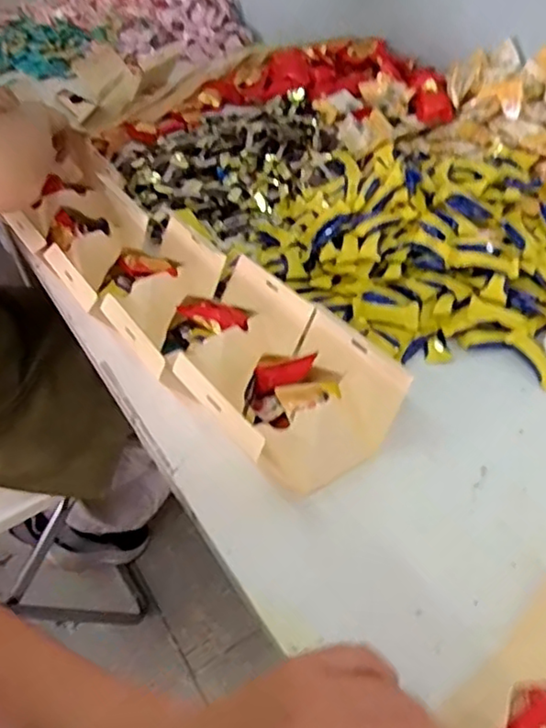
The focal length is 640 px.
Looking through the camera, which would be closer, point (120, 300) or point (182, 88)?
point (120, 300)

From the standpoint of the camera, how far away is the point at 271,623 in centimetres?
42.2

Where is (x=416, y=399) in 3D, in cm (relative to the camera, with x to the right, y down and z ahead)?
(12.7, 3.2, 56.8)

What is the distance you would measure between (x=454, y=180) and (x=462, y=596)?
0.475 metres

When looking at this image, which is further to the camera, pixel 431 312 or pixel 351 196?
pixel 351 196

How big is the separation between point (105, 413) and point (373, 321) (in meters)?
0.467

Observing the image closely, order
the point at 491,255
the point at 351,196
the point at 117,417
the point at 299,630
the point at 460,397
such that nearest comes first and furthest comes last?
the point at 299,630, the point at 460,397, the point at 491,255, the point at 351,196, the point at 117,417

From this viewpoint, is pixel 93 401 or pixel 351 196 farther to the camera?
pixel 93 401

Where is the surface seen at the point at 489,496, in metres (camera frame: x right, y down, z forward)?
(0.165, 0.101, 0.482)

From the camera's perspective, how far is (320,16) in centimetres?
161.9

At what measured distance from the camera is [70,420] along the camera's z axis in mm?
908

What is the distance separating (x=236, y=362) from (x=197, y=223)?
0.291 m

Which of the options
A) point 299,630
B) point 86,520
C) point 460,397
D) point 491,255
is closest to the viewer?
point 299,630

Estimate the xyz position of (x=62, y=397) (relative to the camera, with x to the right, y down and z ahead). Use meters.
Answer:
(-0.293, 0.048, 0.904)

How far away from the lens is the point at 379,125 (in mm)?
872

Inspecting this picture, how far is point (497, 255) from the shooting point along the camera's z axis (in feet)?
2.135

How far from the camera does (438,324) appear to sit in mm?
618

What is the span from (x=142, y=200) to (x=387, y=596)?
639 mm

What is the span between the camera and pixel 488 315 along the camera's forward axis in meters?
0.613

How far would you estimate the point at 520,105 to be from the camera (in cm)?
82.8

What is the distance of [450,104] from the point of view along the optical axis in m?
0.906

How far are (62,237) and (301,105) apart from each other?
41.1cm

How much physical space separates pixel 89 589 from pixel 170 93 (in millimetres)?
929
